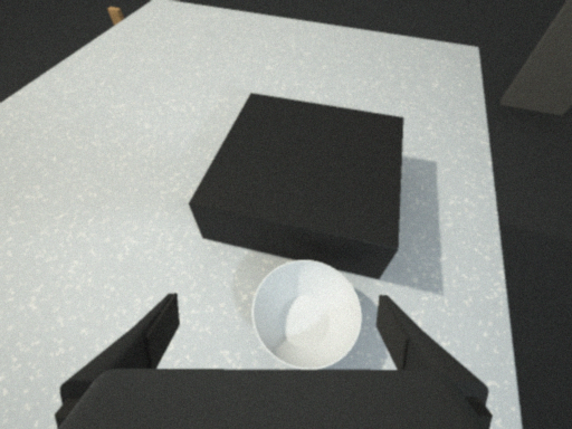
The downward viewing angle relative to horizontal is 54°.
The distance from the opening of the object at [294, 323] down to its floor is 3.2 cm.
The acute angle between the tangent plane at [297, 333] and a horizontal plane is 0°.
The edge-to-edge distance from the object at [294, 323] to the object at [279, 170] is 1.3 cm.
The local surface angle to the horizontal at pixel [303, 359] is 55°.
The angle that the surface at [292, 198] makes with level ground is 0°.
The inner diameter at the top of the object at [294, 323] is 9.2 cm.
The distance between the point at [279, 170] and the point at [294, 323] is 15.2 cm.
